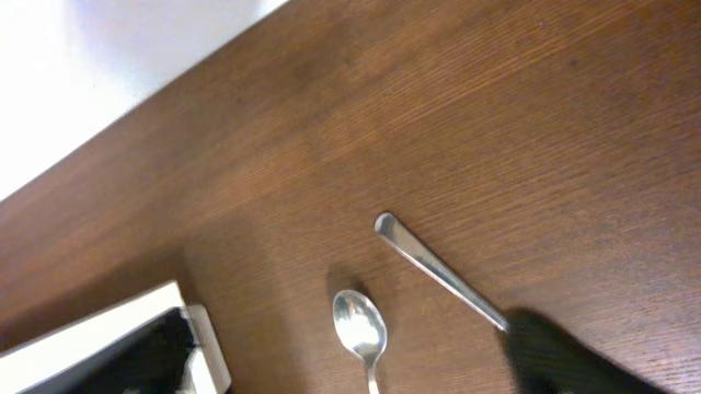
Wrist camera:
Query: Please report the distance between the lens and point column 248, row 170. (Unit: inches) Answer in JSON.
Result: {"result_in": 13.2}
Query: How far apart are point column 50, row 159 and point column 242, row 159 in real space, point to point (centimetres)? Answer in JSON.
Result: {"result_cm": 28.1}
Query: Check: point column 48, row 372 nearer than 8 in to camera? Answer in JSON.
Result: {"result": false}
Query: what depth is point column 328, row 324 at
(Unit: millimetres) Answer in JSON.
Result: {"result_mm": 306}
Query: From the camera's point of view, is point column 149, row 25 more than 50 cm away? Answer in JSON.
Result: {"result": false}
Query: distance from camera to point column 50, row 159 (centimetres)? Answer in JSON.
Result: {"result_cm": 43.1}
